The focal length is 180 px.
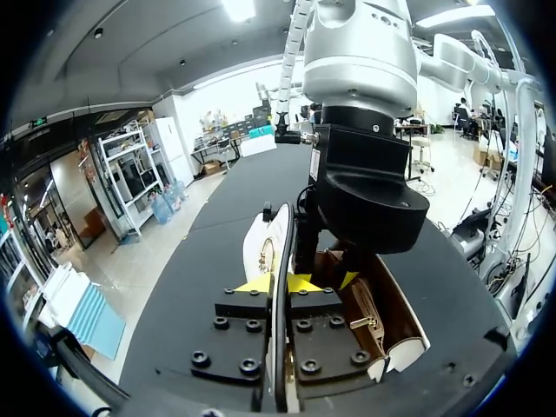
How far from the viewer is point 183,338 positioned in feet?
0.778

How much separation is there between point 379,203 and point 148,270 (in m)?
2.442

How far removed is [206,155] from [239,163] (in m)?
4.328

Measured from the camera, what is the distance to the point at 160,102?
3.866m

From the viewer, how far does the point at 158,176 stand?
3324mm

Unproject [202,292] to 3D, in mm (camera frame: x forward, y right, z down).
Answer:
(337, -159, 182)

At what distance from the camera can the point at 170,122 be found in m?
3.909

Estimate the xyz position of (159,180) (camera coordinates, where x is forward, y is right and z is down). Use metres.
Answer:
(3.326, -2.538, -0.569)

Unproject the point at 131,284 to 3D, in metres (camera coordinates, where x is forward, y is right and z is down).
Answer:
(1.542, -1.766, 0.938)

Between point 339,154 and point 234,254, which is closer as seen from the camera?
point 339,154

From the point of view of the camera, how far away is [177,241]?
2.208 m

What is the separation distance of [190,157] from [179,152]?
481 millimetres

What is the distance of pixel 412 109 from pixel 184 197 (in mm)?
4081

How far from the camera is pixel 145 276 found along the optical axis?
1641 mm

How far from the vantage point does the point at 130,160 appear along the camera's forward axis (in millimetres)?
2713

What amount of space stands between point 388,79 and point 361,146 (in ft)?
0.173

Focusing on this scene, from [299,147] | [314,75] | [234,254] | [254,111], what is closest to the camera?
[314,75]

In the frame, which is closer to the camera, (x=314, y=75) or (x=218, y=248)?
(x=314, y=75)

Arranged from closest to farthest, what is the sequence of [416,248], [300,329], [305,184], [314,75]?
1. [300,329]
2. [314,75]
3. [416,248]
4. [305,184]

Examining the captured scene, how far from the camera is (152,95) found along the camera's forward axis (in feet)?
11.654

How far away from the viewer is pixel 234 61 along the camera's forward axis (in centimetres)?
386.4

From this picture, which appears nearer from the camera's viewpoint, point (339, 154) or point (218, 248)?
point (339, 154)

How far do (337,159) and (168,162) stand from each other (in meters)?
4.585
